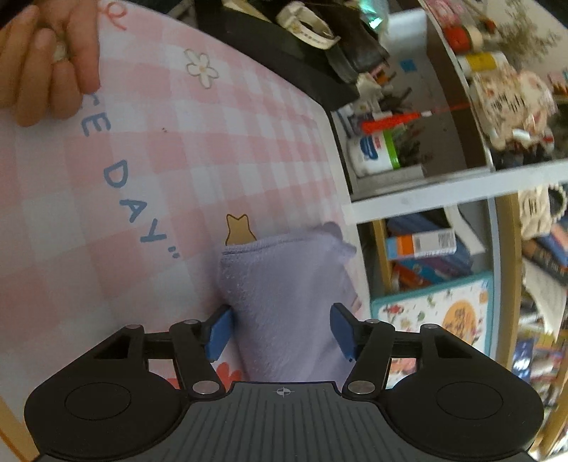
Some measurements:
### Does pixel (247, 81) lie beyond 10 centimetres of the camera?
yes

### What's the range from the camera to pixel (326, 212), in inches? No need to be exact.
about 14 inches

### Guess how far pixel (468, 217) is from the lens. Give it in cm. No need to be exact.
about 59 centimetres

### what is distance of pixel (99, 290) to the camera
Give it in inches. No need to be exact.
about 4 inches

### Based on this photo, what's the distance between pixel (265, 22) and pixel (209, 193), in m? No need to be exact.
about 0.25 metres

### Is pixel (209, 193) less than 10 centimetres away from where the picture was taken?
no

